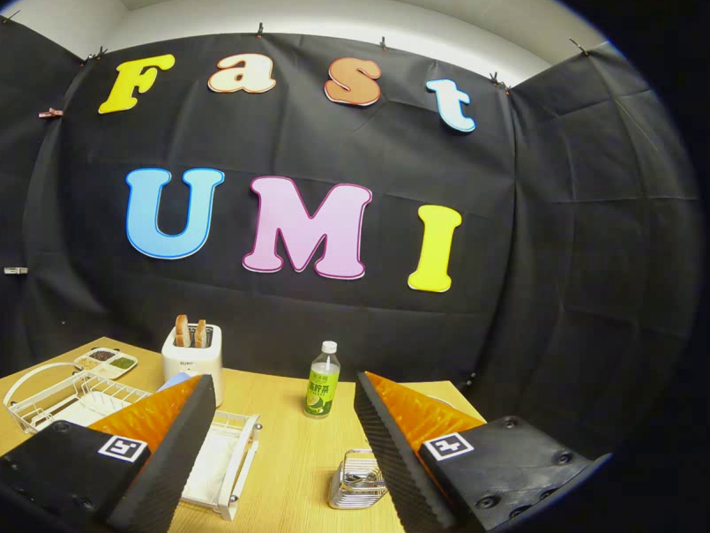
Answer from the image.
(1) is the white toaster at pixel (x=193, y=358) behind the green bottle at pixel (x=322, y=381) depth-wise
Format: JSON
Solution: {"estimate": false}
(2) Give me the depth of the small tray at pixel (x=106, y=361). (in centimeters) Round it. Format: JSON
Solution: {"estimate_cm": 49}
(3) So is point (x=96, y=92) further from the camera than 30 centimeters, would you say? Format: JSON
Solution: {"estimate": true}
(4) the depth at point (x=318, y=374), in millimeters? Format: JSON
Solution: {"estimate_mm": 526}
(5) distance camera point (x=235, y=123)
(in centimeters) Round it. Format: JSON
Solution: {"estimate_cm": 70}
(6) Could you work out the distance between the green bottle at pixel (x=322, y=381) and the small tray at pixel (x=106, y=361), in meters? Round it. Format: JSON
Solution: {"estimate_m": 0.56}
